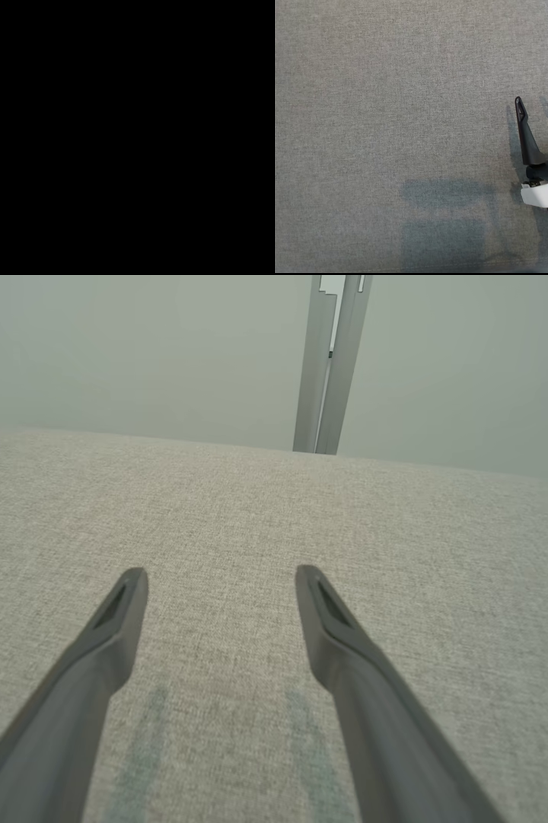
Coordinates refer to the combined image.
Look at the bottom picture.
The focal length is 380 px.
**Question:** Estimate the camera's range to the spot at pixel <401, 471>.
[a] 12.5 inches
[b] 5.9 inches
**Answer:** a

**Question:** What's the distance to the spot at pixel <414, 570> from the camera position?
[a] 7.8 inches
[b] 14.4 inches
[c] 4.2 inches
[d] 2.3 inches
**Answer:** a

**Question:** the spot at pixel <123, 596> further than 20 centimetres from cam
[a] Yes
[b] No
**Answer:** b

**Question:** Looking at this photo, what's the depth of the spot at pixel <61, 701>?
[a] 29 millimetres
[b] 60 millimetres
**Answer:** b

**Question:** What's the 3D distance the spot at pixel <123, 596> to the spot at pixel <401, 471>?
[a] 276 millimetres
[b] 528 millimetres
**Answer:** a

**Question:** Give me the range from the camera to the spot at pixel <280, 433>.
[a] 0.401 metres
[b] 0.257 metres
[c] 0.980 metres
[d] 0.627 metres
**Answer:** d

